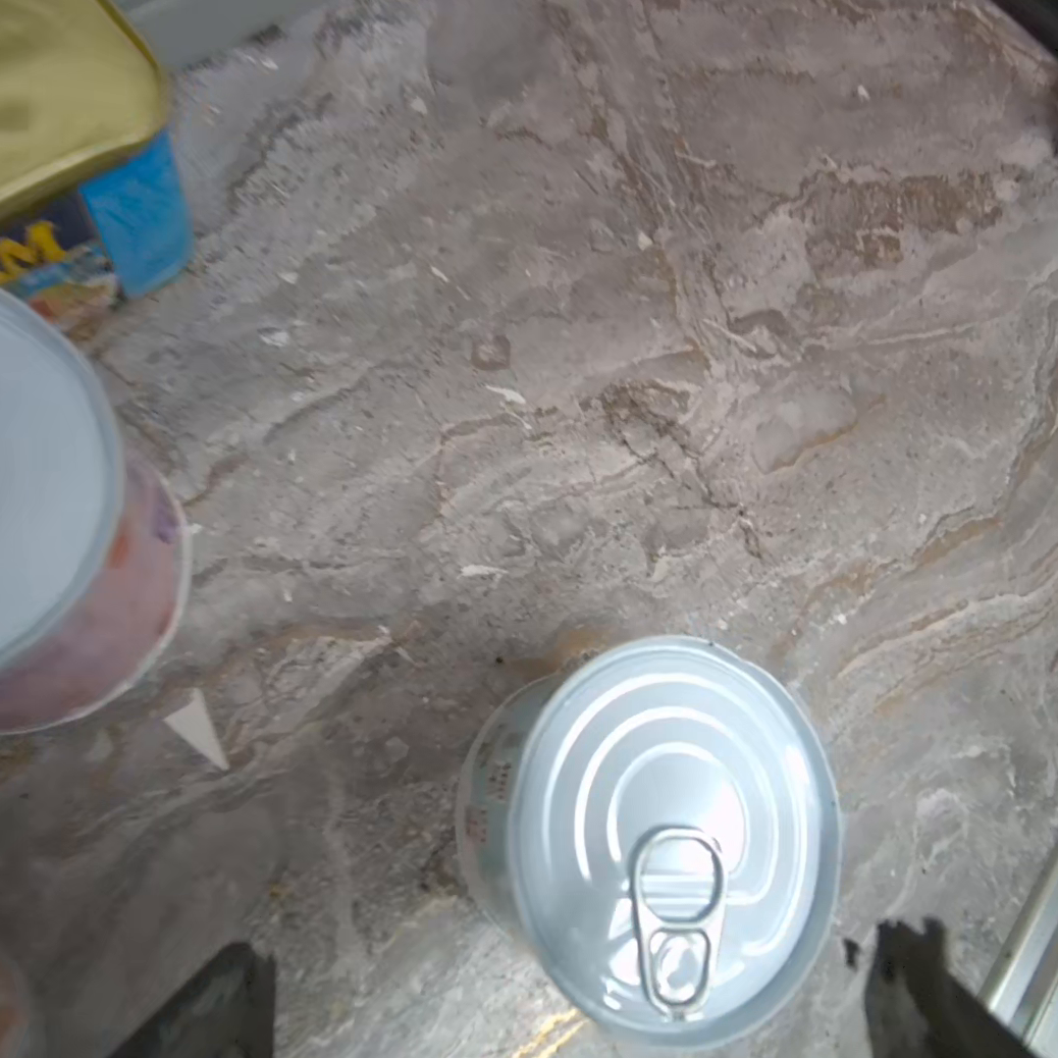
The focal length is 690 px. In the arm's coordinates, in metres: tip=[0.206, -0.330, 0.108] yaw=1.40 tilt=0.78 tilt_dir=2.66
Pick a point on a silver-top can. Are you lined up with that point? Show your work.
Silver-top can: at (663, 840)
Spot straight below the gripper: (457, 888)
Error right in the picture ≈ 0.033 m
Error up in the picture ≈ 0.013 m
Picture right, in the arm's axes = (cos(yaw), sin(yaw)) = (cos(1.40), sin(1.40)) = (0.170, 0.985)
Picture up, in the arm's axes = (-sin(yaw), cos(yaw)) = (-0.985, 0.170)
Move = error right · picture right + error up · picture up = 0.033 · (0.170, 0.985) + 0.013 · (-0.985, 0.170) = (-0.007, 0.035) m
Target = tip + move = (0.206, -0.330) + (-0.007, 0.035) = (0.199, -0.295) m
Length of the move = √((-0.007)² + 0.035²) = 0.036 m
Lined up (within 0.02 m)? 0.036 ≥ 0.02, so no
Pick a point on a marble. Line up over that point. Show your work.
Marble: at (663, 266)
Spot straight below the gripper: (457, 888)
Error right in the picture ≈ 0.068 m
Error up in the picture ≈ 0.190 m
Picture right, in the arm's axes = (cos(yaw), sin(yaw)) = (cos(1.40), sin(1.40)) = (0.170, 0.985)
Picture up, in the arm's axes = (-sin(yaw), cos(yaw)) = (-0.985, 0.170)
Move = error right · picture right + error up · picture up = 0.068 · (0.170, 0.985) + 0.190 · (-0.985, 0.170) = (-0.176, 0.099) m
Target = tip + move = (0.206, -0.330) + (-0.176, 0.099) = (0.030, -0.231) m
Length of the move = √((-0.176)² + 0.099²) = 0.202 m
Lined up to begin with (within 0.02 m)? 0.202 ≥ 0.02, so no
